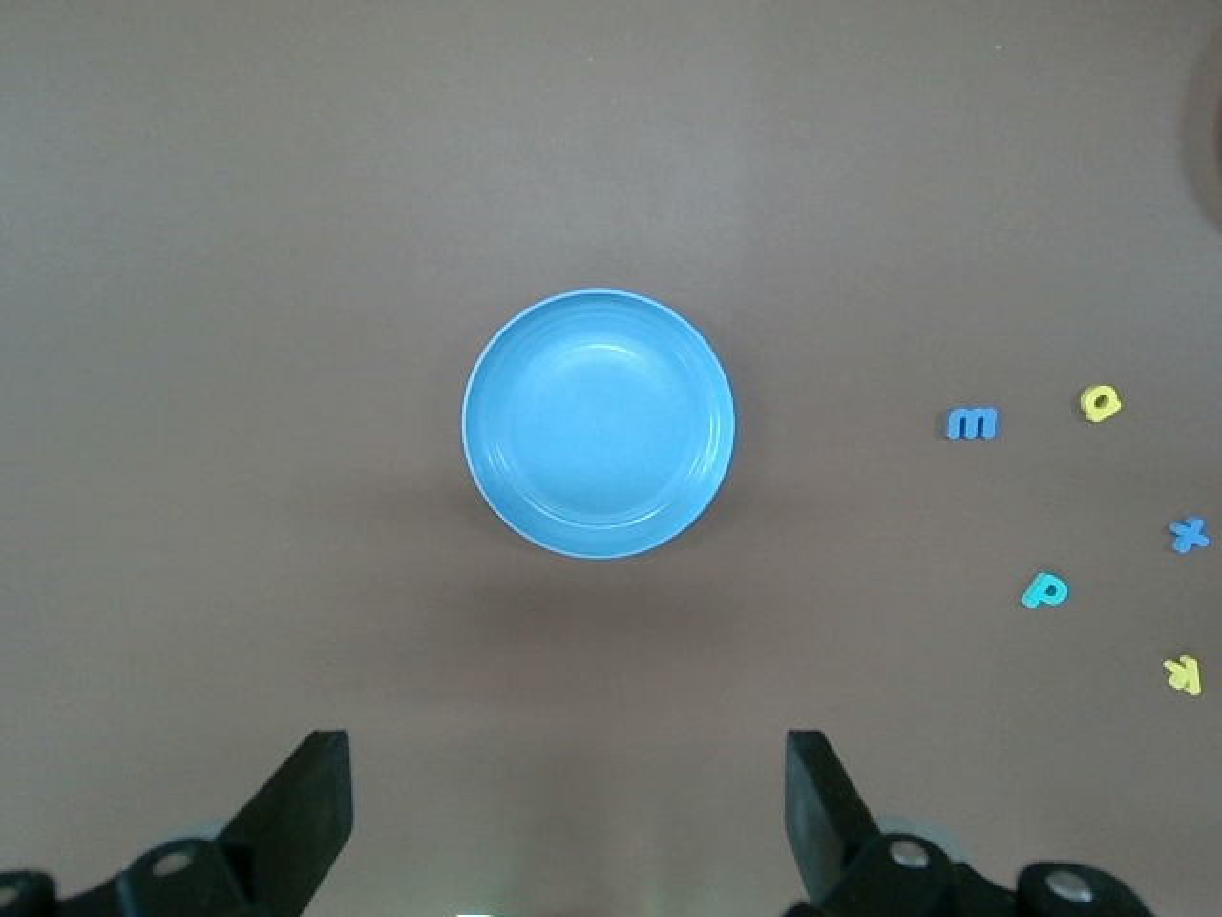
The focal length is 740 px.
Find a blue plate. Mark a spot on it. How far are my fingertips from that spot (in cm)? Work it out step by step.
Where the fingertips would meet: at (570, 746), depth ~ 16.4 cm
Blue plate: at (600, 405), depth ~ 54.9 cm
Ahead = object depth - fingertip depth = 54.9 - 16.4 = 38.5 cm
Right of the fingertips ~ -0.2 cm
Down from the fingertips ~ -10.7 cm
Distance = sqrt(ahead**2 + right**2 + down**2) = sqrt(38.5**2 + (-0.2)**2 + (-10.7)**2) = 40.0 cm
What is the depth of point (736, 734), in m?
0.610
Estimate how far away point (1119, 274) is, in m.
0.546
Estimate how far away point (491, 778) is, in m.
0.614
